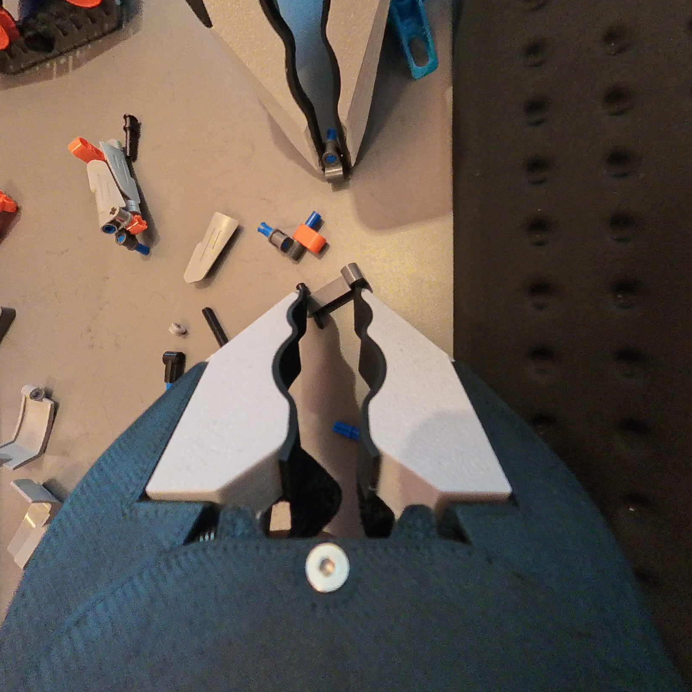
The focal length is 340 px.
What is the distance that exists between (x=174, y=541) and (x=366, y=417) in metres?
0.04

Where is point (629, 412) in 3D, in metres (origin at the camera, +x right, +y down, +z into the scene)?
(0.086, 0.020, 0.110)

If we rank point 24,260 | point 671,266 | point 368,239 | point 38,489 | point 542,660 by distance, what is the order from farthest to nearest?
point 24,260
point 38,489
point 368,239
point 671,266
point 542,660

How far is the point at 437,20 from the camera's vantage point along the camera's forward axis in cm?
15.0

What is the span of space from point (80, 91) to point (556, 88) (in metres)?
0.27

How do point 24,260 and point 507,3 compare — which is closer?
point 507,3

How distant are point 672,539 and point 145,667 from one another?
13.5 centimetres

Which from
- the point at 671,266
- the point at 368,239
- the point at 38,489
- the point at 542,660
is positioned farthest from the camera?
the point at 38,489

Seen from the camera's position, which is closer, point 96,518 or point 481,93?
point 96,518

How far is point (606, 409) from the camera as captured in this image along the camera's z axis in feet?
0.37

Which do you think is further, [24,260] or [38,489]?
[24,260]

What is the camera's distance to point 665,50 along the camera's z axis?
11.1 centimetres

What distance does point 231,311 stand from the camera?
0.17 m

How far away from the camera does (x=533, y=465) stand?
7.1 centimetres

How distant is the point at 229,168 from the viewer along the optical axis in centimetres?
17.3

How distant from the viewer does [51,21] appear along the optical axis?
0.20m

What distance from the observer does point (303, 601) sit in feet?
0.16

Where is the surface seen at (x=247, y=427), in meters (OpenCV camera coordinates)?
(-0.022, 0.018, 0.075)

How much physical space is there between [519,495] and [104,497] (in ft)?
0.25

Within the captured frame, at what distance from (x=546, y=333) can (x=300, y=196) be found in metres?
0.12

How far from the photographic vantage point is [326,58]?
16.2cm

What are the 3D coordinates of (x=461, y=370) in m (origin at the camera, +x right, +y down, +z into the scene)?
(0.030, 0.006, 0.093)

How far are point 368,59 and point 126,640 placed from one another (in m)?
0.16
